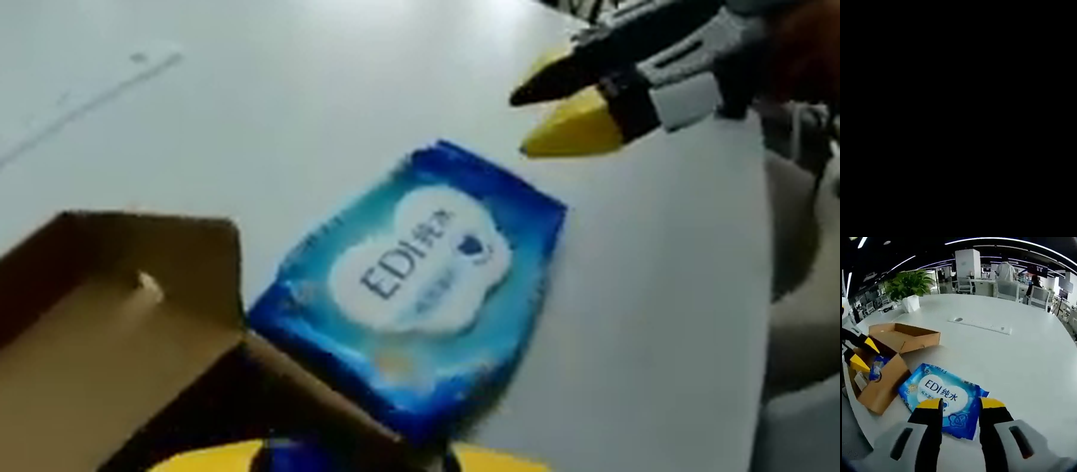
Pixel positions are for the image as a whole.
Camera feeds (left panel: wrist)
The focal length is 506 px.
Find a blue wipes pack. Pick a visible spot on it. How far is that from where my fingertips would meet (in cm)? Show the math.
Where the fingertips would meet: at (348, 411), depth: about 12.4 cm
Blue wipes pack: at (409, 280), depth: about 25.3 cm
Ahead = object depth - fingertip depth = 25.3 - 12.4 = 12.9 cm
Right of the fingertips: about 2.8 cm
Down from the fingertips: about -1.8 cm
Total distance = sqrt(ahead^2 + right^2 + down^2) = sqrt(12.9^2 + 2.8^2 + (-1.8)^2) = 13.3 cm
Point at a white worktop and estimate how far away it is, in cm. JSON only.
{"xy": [285, 91], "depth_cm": 42.7}
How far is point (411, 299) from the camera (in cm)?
24.5
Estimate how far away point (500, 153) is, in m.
0.392
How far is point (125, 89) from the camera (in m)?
0.419
